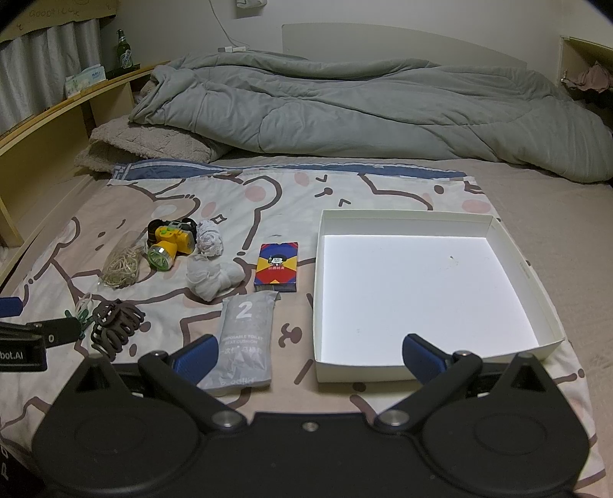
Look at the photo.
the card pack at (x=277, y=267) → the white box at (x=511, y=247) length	0.38 m
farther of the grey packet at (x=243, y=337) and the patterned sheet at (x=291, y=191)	the patterned sheet
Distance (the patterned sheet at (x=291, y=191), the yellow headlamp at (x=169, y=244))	0.26 m
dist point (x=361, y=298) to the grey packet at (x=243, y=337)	0.17 m
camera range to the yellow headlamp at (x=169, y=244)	0.45 m
